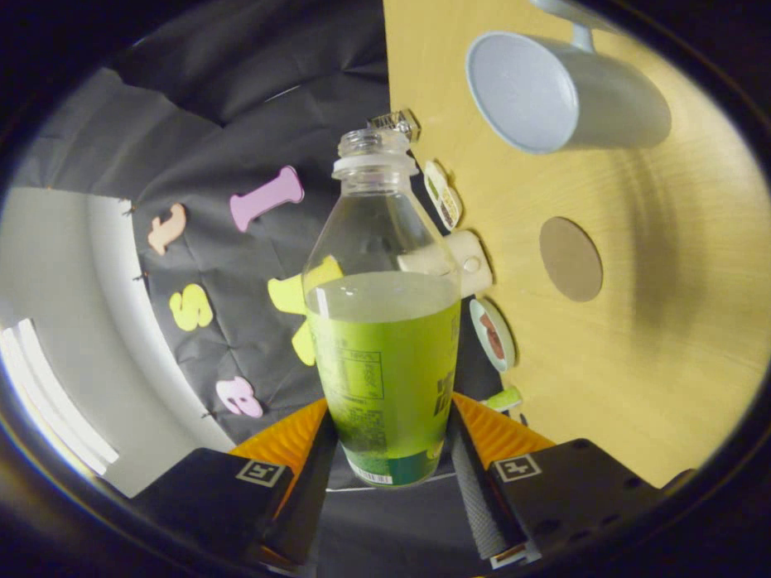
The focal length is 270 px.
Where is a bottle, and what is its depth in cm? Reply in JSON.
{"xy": [382, 296], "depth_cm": 8.6}
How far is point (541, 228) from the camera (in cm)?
30.9
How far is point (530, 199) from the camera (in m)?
0.297
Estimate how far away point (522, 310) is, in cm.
52.6
